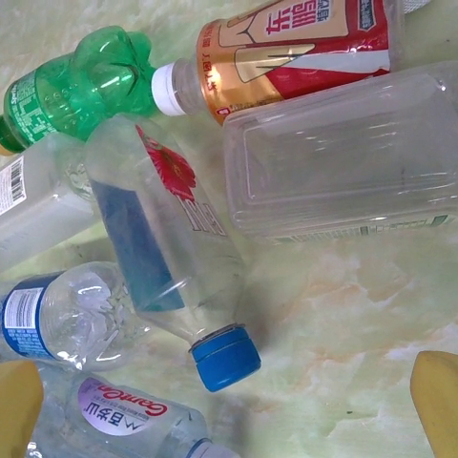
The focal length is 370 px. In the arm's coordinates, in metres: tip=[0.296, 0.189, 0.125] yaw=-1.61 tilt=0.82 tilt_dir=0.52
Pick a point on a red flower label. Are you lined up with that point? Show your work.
Red flower label: at (168, 166)
Where the gripper would land if it went straight down: (336, 343)
Gap right in the picture ≈ -0.070 m
Gap up in the picture ≈ 0.095 m
Picture right, in the arm's axes = (cos(yaw), sin(yaw)) = (cos(-1.61), sin(-1.61)) = (-0.039, -0.999)
Picture up, in the arm's axes = (-sin(yaw), cos(yaw)) = (0.999, -0.039)
Move = gap right * picture right + gap up * picture up = -0.070 * (-0.039, -0.999) + 0.095 * (0.999, -0.039) = (0.098, 0.066) m
New position = tip + move = (0.296, 0.189) + (0.098, 0.066) = (0.394, 0.255) m
Length of the move = sqrt(0.098^2 + 0.066^2) = 0.118 m
Lined up (within 0.02 m)? 0.118 >= 0.02, so no
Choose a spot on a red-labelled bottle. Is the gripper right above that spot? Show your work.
Red-labelled bottle: at (292, 43)
Where the gripper would land if it went straight down: (336, 343)
Gap right in the picture ≈ 0.009 m, ignoring height (the point only appears left of the landing spot because of the viewpoint)
Gap up in the picture ≈ 0.129 m
Picture right, in the arm's axes = (cos(yaw), sin(yaw)) = (cos(-1.61), sin(-1.61)) = (-0.039, -0.999)
Picture up, in the arm's axes = (-sin(yaw), cos(yaw)) = (0.999, -0.039)
Move = gap right * picture right + gap up * picture up = 0.009 * (-0.039, -0.999) + 0.129 * (0.999, -0.039) = (0.129, -0.014) m
New position = tip + move = (0.296, 0.189) + (0.129, -0.014) = (0.425, 0.175) m
Length of the move = sqrt(0.129^2 + (-0.014)^2) = 0.130 m
Lined up (within 0.02 m)? 0.130 >= 0.02, so no
